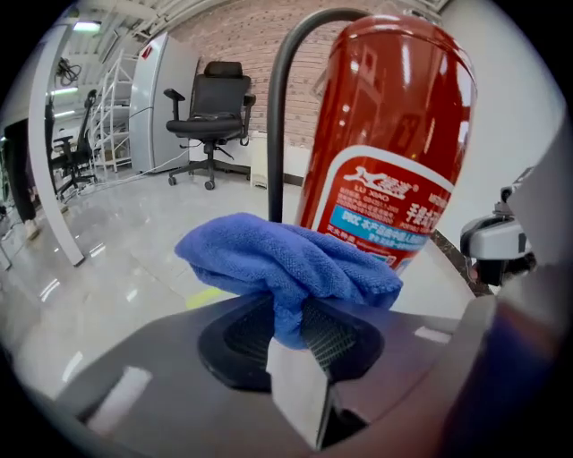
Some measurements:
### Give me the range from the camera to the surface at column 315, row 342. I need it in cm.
7.6

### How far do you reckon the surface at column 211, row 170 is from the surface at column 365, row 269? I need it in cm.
104.4

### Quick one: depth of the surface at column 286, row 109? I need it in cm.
97.6

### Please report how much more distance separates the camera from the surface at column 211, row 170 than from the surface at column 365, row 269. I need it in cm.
75.5

